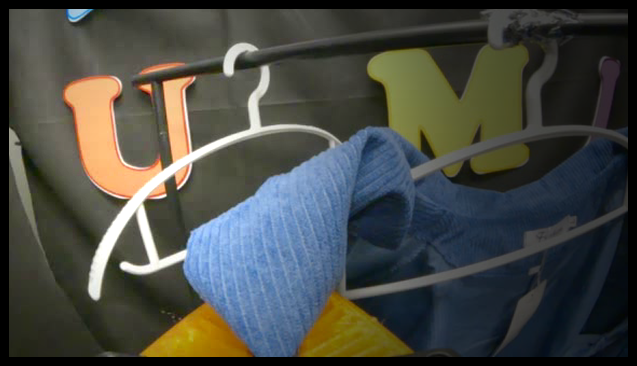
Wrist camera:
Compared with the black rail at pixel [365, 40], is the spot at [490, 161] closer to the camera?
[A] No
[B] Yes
A
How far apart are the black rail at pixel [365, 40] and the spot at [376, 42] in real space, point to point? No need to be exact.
8 mm
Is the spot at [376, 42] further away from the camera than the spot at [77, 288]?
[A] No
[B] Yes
A
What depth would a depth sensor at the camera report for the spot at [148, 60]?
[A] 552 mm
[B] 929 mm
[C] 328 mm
A
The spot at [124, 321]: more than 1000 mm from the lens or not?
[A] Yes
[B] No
B
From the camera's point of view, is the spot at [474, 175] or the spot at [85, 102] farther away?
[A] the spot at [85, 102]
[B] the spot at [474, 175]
B
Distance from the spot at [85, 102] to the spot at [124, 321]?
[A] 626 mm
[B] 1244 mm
A
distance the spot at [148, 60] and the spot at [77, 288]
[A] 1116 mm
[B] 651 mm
B
